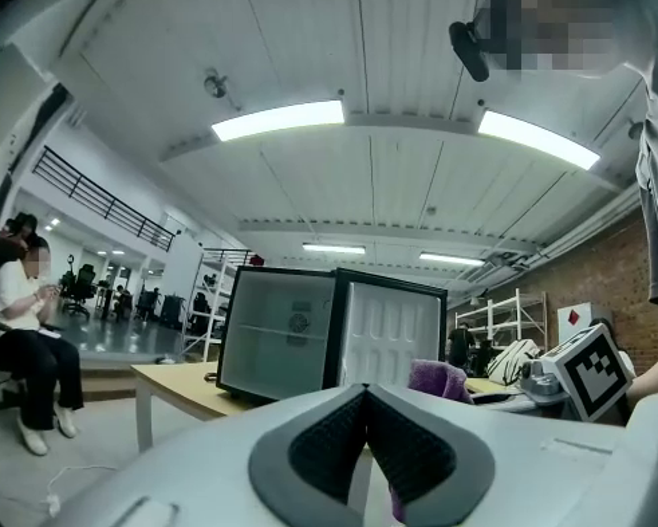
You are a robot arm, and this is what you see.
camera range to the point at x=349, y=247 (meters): 3.59
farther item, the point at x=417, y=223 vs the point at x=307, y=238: point at x=307, y=238
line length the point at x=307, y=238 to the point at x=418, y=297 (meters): 3.40
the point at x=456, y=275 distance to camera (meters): 3.57
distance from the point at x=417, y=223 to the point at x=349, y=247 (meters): 1.25
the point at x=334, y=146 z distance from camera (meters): 2.04
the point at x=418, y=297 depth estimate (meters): 0.62
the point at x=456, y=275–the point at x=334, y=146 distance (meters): 3.28
